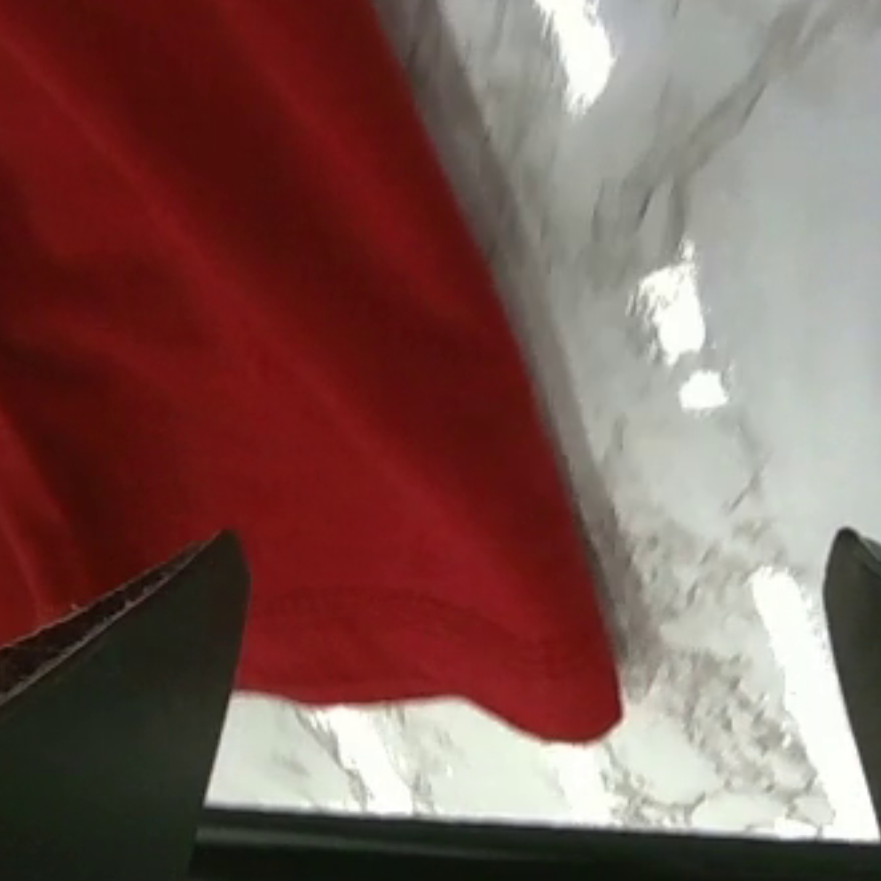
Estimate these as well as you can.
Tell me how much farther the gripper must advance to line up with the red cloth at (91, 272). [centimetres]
6.6
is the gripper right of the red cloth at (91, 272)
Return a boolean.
true
